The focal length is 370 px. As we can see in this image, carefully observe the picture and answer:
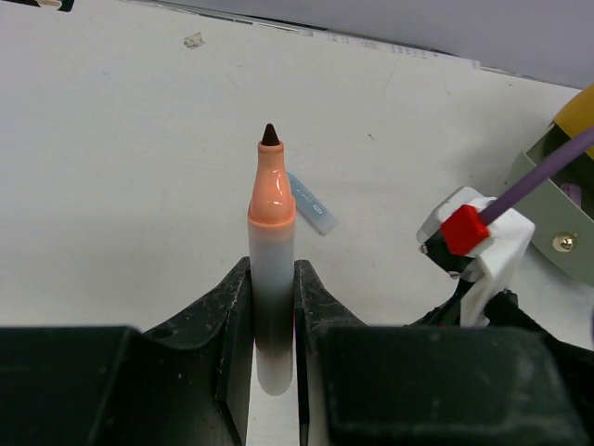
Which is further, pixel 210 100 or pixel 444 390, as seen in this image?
pixel 210 100

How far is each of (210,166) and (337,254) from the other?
0.17 metres

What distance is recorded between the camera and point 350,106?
1.632 feet

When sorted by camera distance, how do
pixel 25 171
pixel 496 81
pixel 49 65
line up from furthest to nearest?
1. pixel 496 81
2. pixel 49 65
3. pixel 25 171

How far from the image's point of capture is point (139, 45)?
0.46 m

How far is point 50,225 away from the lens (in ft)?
1.14

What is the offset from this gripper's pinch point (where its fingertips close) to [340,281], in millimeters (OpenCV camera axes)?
(59, 42, 243)

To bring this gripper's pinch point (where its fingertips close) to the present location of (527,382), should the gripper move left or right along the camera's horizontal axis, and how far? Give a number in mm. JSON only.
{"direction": "right", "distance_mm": 26}

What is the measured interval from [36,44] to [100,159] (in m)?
0.18

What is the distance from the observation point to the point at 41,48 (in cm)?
42.3

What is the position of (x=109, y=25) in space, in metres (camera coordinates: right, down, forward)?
(-0.231, -0.256, 0.460)

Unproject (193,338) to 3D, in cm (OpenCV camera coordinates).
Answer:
(-1.9, 2.2, 7.0)

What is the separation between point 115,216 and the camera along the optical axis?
0.36m

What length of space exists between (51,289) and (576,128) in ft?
1.90

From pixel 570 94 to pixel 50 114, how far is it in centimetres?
79.0

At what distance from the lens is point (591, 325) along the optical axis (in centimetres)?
43.1

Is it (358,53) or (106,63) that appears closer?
(106,63)

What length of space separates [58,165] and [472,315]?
396 mm

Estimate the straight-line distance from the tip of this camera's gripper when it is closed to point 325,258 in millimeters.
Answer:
254

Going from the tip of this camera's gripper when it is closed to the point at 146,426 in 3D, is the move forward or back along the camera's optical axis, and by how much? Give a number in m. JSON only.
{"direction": "back", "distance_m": 0.109}

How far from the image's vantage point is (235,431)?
8.2cm

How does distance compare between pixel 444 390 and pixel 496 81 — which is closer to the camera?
pixel 444 390

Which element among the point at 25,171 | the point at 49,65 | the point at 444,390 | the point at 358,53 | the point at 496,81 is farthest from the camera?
the point at 496,81

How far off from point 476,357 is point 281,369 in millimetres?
113

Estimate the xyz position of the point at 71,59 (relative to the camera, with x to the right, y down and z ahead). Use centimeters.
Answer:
(-25.8, -19.7, 42.6)

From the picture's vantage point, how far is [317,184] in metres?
0.43

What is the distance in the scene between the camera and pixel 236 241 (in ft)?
1.26
